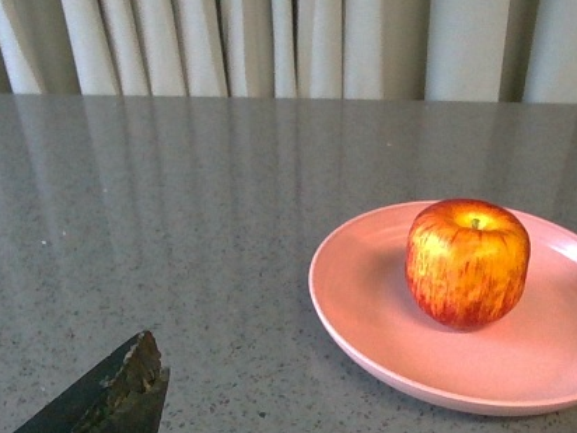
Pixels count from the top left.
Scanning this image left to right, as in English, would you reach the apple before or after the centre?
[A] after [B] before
A
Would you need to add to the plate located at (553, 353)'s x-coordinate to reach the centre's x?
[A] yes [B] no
B
